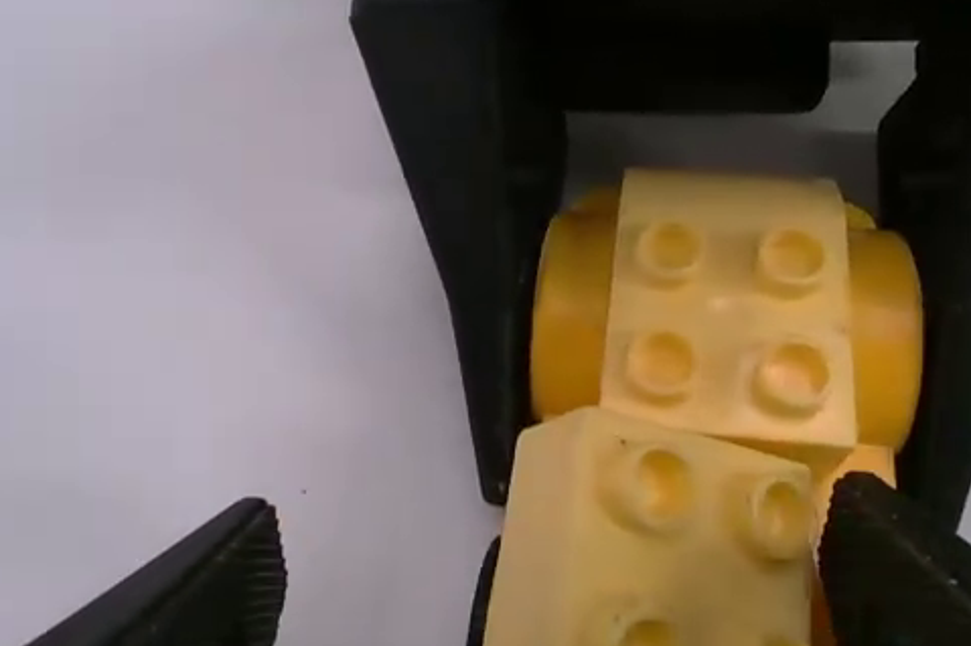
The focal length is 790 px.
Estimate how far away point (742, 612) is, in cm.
8.7
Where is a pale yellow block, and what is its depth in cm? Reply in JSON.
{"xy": [651, 582], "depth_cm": 8.6}
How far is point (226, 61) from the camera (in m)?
0.191
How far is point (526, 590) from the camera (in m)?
0.088
